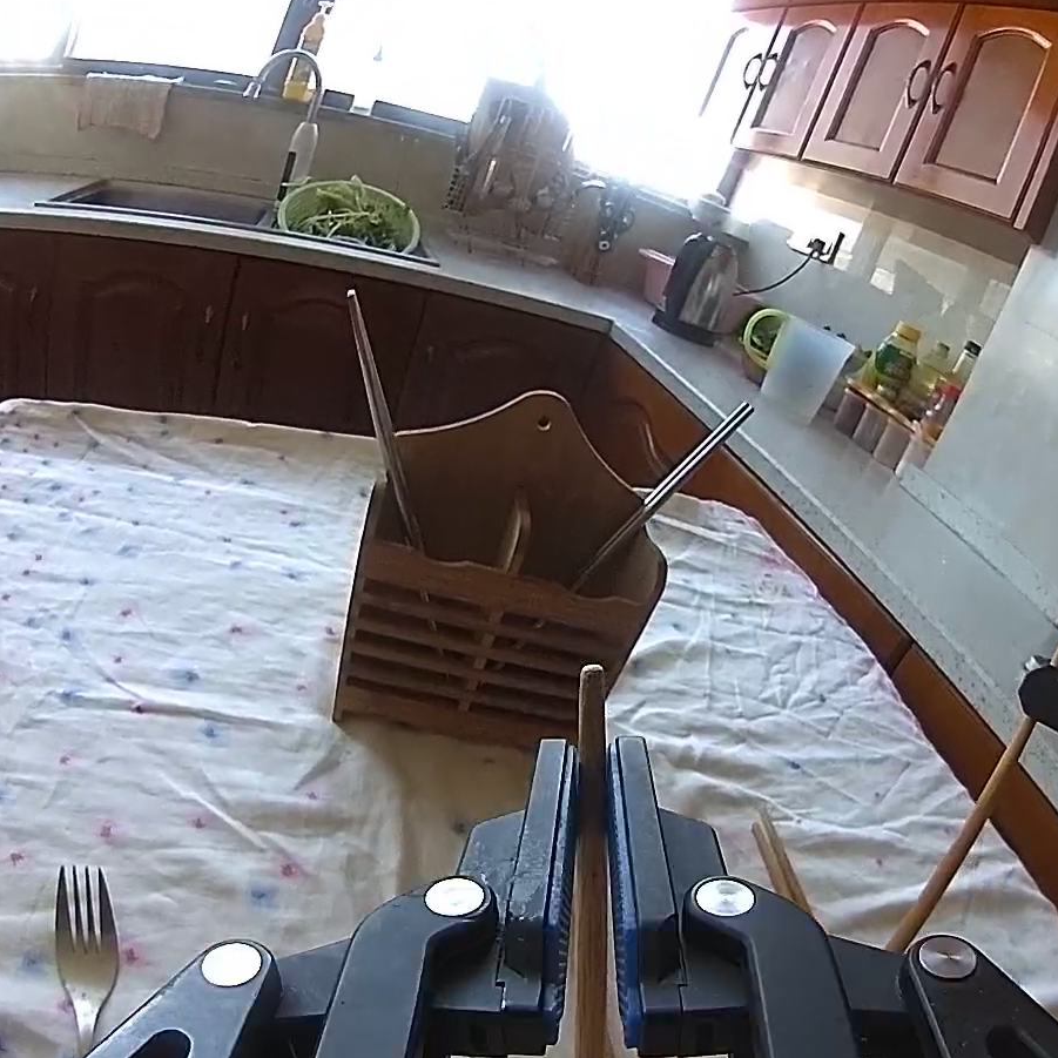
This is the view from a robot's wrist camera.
Suppose the kettle at <699, 289> gets flicked horizontally so it leaves the picture as soon as possible. Does it go right or left?
=> Right
If you ran np.flipud on the photo, which side would the kettle at <699, 289> appear on, right or left?
=> Right
